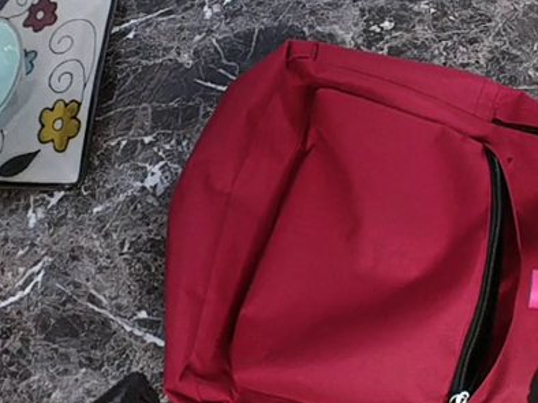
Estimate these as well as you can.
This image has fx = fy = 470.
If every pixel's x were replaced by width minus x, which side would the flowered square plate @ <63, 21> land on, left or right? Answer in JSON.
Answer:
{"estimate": "right"}
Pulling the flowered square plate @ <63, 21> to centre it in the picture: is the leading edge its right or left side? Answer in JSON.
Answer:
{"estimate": "right"}
